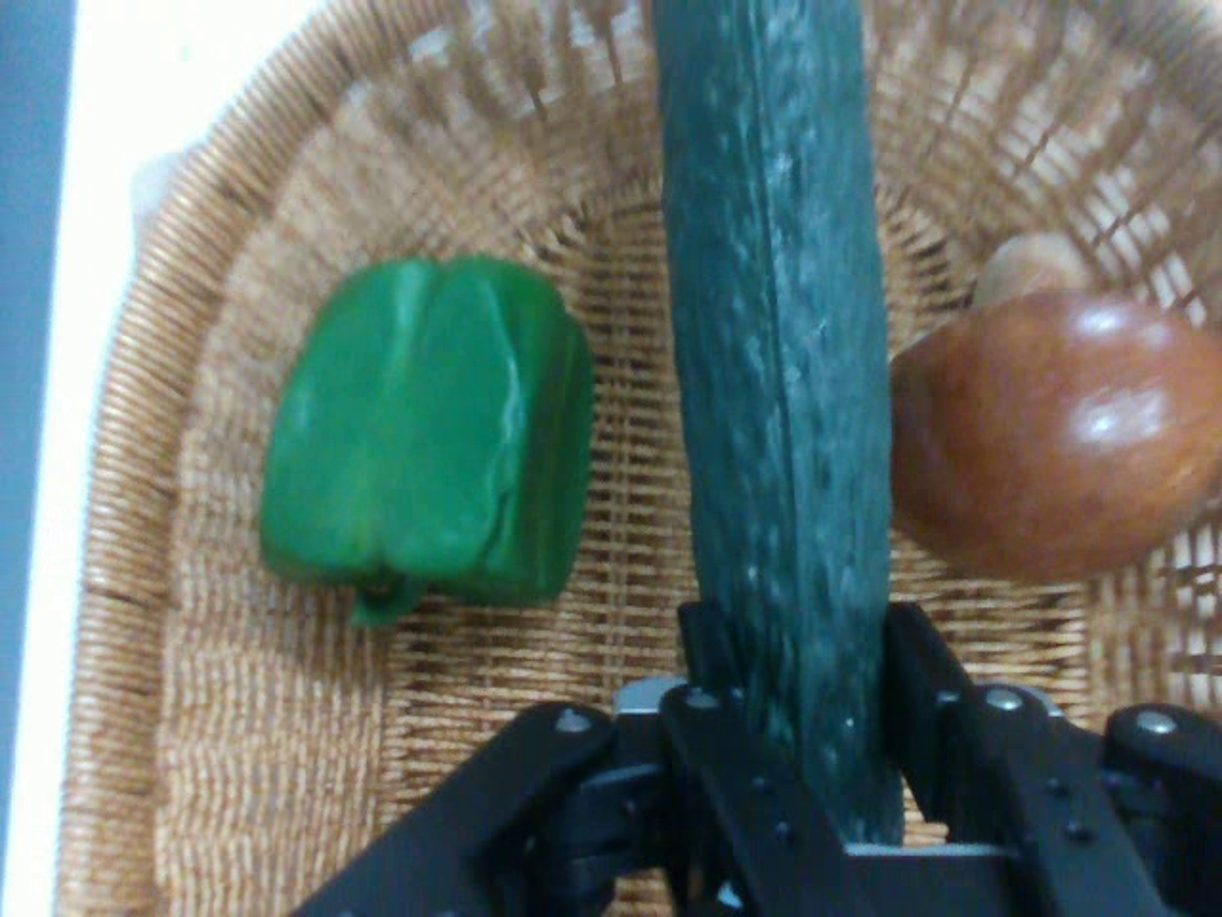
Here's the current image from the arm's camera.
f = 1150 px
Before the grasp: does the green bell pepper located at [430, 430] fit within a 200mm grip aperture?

yep

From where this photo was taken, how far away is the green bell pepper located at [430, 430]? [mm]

264mm

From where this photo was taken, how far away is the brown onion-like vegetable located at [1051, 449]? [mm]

226mm

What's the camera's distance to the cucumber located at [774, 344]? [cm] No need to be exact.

17cm

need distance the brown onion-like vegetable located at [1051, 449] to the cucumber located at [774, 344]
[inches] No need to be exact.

3in

